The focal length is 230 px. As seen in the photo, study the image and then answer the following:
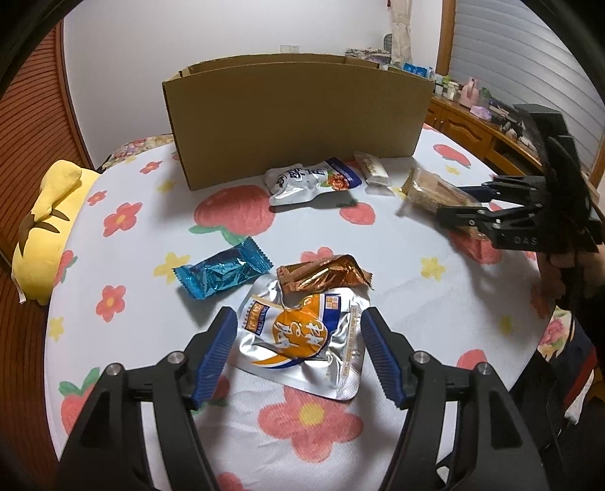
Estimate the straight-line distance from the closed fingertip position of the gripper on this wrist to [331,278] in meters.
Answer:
0.028

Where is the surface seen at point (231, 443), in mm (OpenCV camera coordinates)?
(-37, 104, 89)

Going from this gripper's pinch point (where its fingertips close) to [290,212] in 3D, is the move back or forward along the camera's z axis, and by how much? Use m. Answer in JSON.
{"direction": "forward", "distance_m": 0.072}

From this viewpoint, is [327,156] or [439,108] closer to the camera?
[327,156]

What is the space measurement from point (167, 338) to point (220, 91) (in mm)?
193

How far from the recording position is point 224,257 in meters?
0.149

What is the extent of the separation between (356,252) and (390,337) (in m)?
0.097

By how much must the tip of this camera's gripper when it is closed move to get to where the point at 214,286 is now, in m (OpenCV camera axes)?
(-0.055, -0.012, 0.011)

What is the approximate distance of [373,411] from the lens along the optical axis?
0.339ft

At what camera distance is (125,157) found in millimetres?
824

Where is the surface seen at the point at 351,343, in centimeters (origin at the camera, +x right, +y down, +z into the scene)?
(2.9, 5.5, 12.6)

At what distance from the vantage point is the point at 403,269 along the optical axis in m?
0.167

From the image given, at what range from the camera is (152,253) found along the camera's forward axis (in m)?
0.167

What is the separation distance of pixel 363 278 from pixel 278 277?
5.4 cm

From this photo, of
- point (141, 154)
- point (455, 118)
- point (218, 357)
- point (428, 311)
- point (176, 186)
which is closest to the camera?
point (218, 357)

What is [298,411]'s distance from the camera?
104 mm

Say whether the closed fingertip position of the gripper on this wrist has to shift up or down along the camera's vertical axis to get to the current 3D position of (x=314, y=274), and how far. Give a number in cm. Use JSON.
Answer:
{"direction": "up", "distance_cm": 2.0}

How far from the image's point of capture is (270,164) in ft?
0.764

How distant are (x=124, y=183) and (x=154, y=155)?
0.075 metres

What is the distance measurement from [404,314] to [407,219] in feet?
0.329

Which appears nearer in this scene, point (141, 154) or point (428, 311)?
point (428, 311)

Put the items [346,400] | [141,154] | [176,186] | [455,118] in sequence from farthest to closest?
[455,118]
[141,154]
[176,186]
[346,400]

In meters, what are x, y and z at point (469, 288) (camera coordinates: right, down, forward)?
(0.141, 0.032, 0.155)

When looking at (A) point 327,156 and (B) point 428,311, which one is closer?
(B) point 428,311

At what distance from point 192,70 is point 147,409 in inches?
17.33

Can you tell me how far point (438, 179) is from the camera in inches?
8.02

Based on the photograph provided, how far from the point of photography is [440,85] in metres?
1.181
